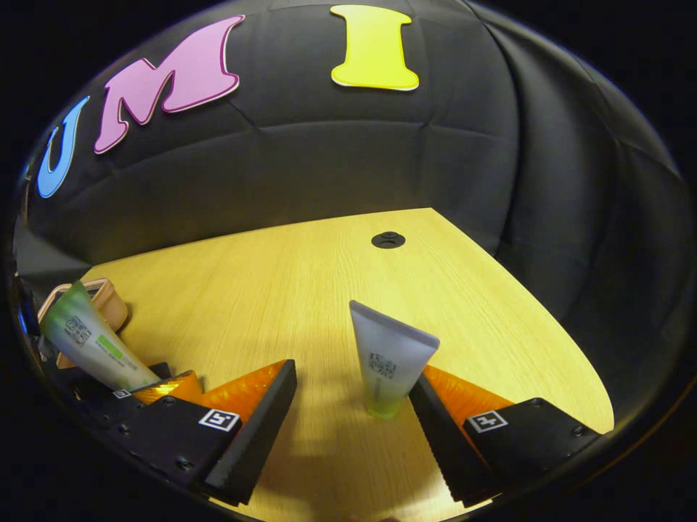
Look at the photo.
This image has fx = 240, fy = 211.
1. Based on this photo, what's the distance between the spot at <161, 228> and the spot at <382, 295>?
A. 3.270 metres
B. 0.947 metres
C. 1.760 metres
D. 0.510 metres
D.
2. From where this photo was taken, how far away is the spot at <225, 375>?
A. 0.368 metres
B. 0.176 metres
B.
3. What depth does the camera see the spot at <487, 128> at?
A. 0.755 metres
B. 1.545 metres
C. 0.369 metres
D. 3.160 metres
C.
4. 0.6 metres: is the spot at <382, 295> farther than that from the camera?
A. No
B. Yes
A.
5. From where this photo was taken, how far away is the spot at <186, 162>?
A. 0.319 metres
B. 0.483 metres
A.
6. Depth to the spot at <465, 333>, please.
A. 0.104 metres
B. 0.198 metres
B.
7. Report the depth value at the spot at <161, 228>.
A. 0.718 metres
B. 1.276 metres
C. 0.404 metres
D. 0.227 metres
C.
